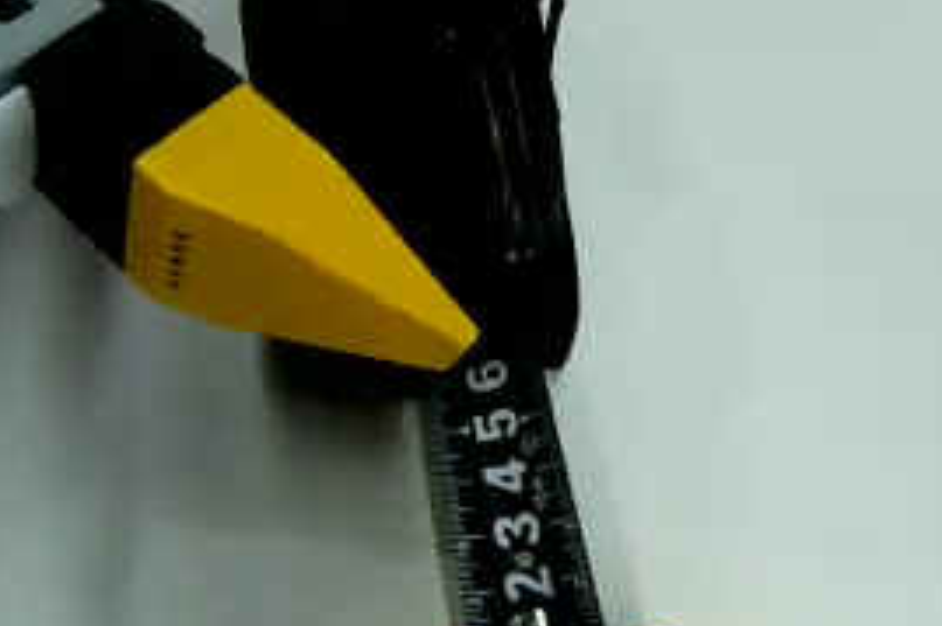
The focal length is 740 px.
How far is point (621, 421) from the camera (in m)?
0.143
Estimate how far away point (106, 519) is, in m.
0.139
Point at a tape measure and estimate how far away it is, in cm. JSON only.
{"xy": [523, 589], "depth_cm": 10.8}
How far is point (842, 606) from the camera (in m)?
0.123
